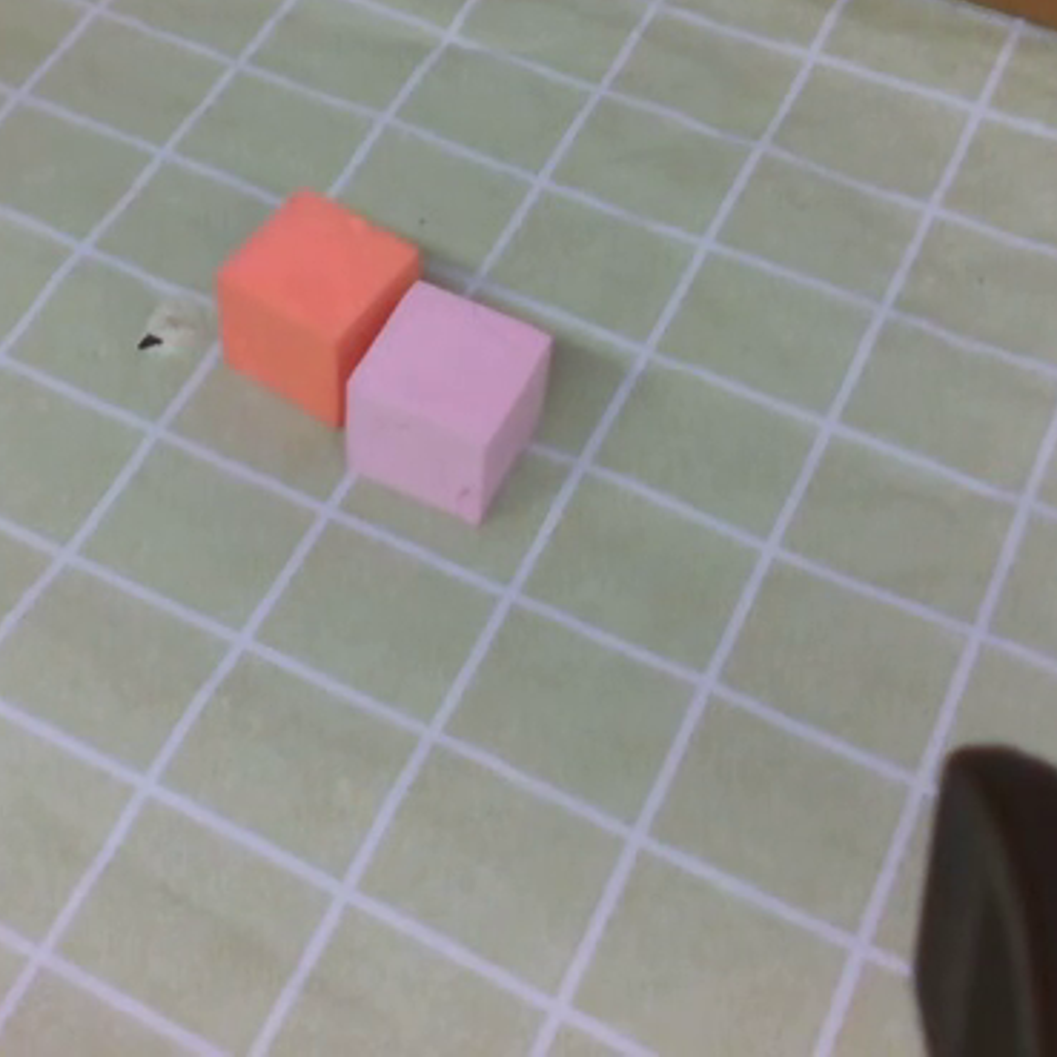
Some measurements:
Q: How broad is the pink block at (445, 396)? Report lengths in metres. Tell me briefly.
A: The real width of the pink block at (445, 396) is roughly 0.043 m.
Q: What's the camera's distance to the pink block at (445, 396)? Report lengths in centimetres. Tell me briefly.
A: The range from the camera to the pink block at (445, 396) is 39.0 cm.
